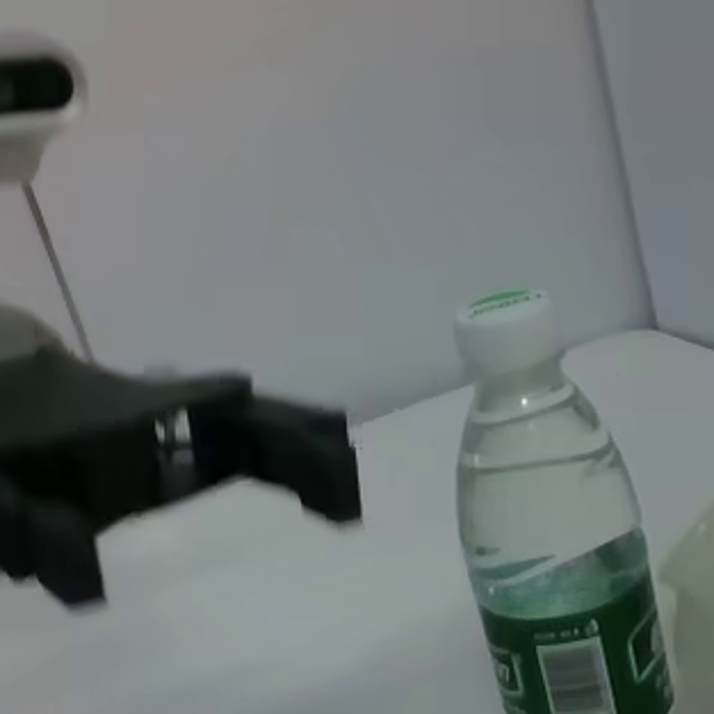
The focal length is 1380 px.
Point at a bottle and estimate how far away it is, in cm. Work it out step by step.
Position in the image: (555, 548)
Opposite edges: (468, 571), (642, 534)
Size in the image = √((642 - 468)² + (571 - 534)²) = 178 px
True size ≈ 5.7 cm
Distance = focal length × true size / size in the image = 1380 × 5.7 / 178 = 44.2 cm
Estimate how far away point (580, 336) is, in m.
0.941
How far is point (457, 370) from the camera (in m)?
0.925
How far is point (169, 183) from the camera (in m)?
0.831
